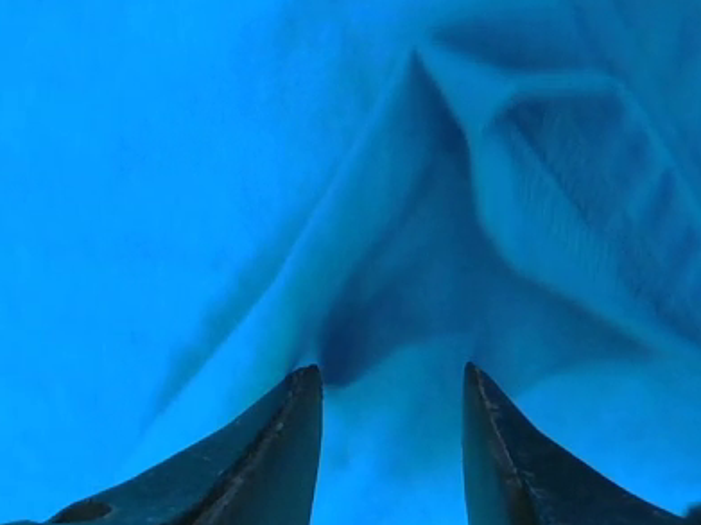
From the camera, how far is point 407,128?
13.3 cm

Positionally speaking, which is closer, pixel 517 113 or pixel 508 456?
pixel 508 456

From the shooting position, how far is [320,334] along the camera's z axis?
15.5cm

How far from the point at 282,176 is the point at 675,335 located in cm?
8.8

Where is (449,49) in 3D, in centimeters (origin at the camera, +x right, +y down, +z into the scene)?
(1.8, -3.8, 12.7)

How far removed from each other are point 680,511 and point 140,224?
0.14m

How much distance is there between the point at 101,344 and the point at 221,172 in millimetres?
51

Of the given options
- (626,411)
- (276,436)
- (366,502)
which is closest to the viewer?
(276,436)

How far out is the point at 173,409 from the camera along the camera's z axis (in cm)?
16.8

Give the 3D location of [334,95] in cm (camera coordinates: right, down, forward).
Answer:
(-0.3, -3.1, 13.3)

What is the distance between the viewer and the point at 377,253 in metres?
0.15

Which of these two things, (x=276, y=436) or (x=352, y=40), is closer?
(x=276, y=436)

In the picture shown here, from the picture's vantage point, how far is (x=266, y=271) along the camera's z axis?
0.15 m

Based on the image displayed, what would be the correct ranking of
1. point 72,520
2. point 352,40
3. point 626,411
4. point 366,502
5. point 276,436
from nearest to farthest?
1. point 72,520
2. point 276,436
3. point 352,40
4. point 626,411
5. point 366,502

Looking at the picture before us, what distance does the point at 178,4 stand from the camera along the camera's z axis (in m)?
0.13

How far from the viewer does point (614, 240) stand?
0.14m

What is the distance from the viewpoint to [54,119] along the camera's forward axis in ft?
0.46

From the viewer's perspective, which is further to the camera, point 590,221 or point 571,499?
point 590,221

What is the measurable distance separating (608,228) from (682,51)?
1.38 inches

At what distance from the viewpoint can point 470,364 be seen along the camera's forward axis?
147 millimetres

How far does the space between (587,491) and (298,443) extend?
0.06 meters

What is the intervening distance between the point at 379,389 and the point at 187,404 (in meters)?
0.04

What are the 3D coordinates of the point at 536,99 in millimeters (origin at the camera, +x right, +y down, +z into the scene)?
(34, -30, 128)
